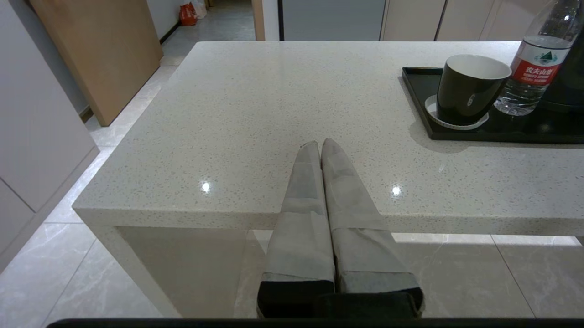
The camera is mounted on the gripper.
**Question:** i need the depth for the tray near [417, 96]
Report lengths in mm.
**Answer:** 573 millimeters

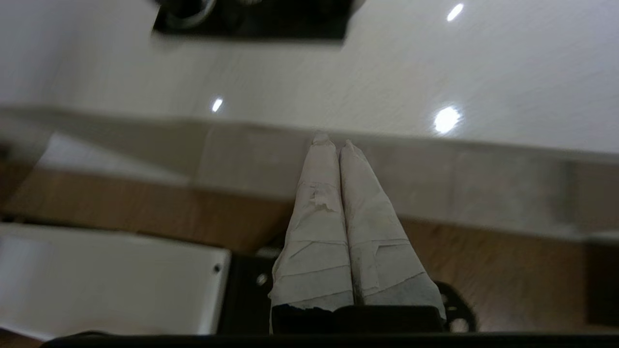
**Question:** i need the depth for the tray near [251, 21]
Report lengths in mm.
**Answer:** 506 millimeters

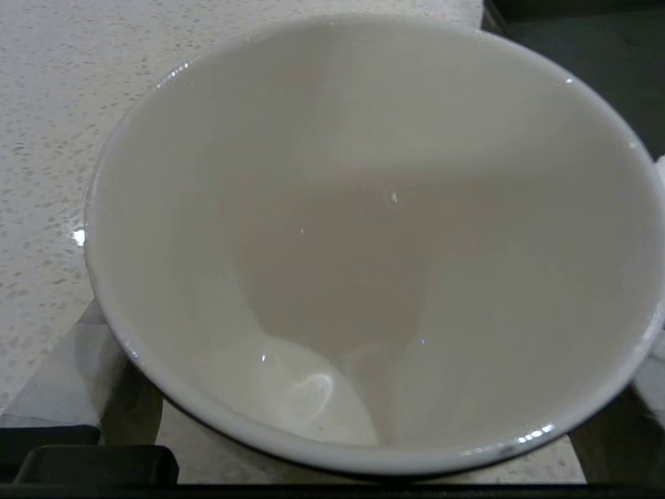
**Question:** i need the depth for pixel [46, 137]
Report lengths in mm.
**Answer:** 202 millimeters

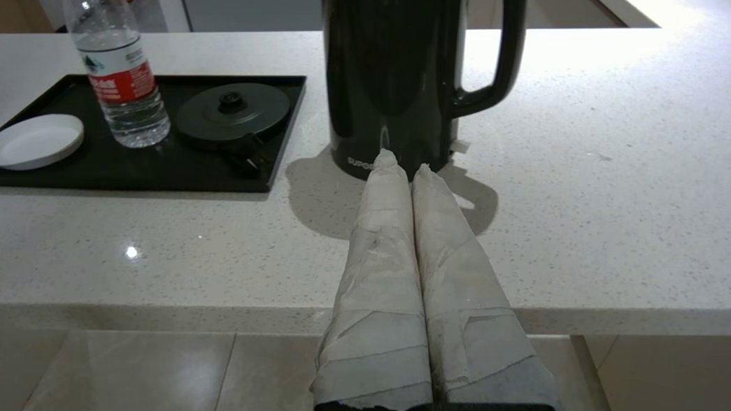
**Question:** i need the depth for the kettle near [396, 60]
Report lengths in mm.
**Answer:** 386 millimeters

